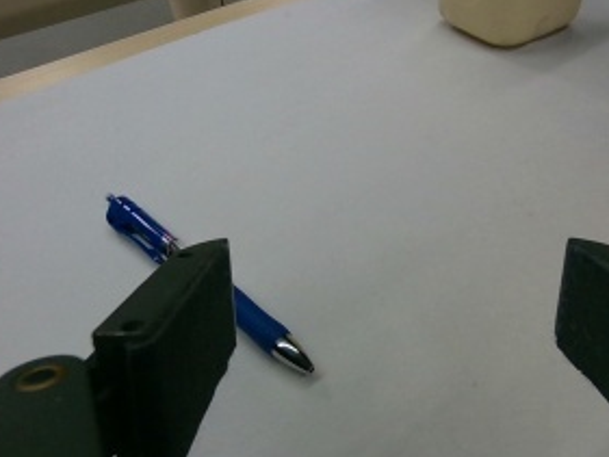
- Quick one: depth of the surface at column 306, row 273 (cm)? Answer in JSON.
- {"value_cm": 20.9}
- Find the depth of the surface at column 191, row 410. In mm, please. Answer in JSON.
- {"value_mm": 79}
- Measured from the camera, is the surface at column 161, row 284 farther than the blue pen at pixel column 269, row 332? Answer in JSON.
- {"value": false}
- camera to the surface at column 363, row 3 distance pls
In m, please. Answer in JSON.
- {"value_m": 0.412}
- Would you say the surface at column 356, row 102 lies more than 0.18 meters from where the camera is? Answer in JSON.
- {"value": true}
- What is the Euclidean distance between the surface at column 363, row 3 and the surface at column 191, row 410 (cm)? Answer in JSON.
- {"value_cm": 40.9}
